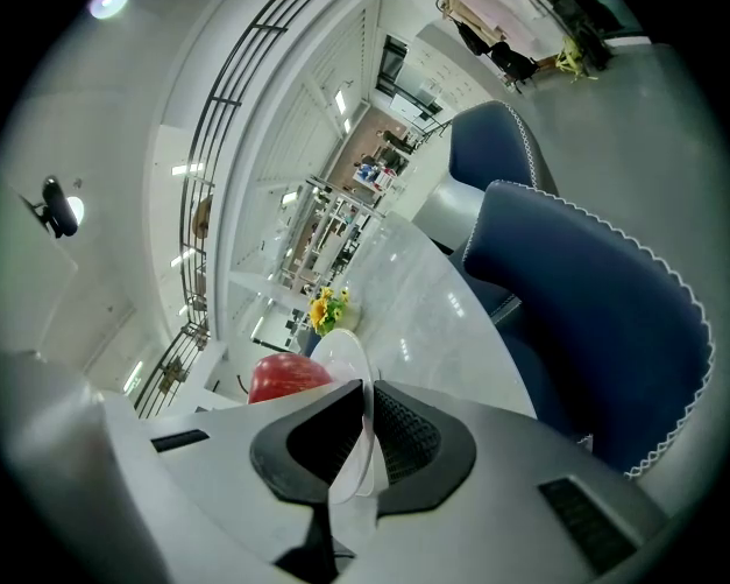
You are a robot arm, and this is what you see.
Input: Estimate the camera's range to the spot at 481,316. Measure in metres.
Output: Maybe 0.21 m.
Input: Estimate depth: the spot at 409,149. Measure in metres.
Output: Looks like 4.49 m.
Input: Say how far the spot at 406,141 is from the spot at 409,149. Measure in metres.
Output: Best guess: 0.28 m.
